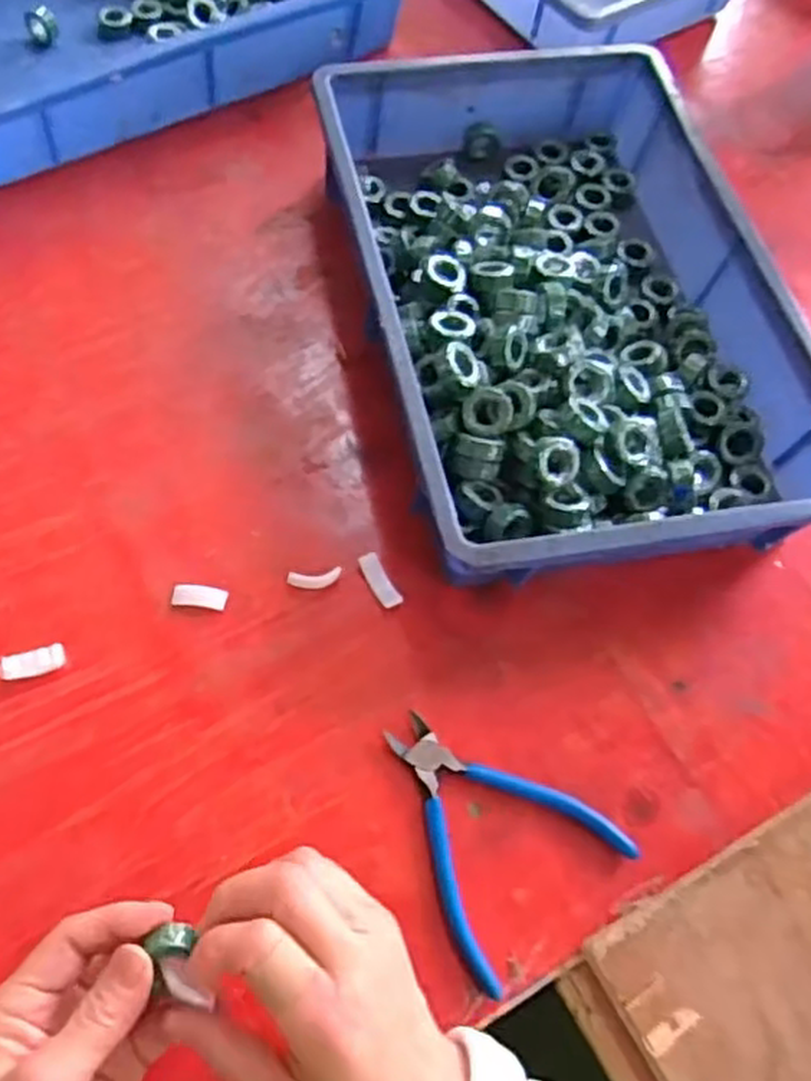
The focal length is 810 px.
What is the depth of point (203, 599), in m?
0.521
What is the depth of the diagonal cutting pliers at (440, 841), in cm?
47.3
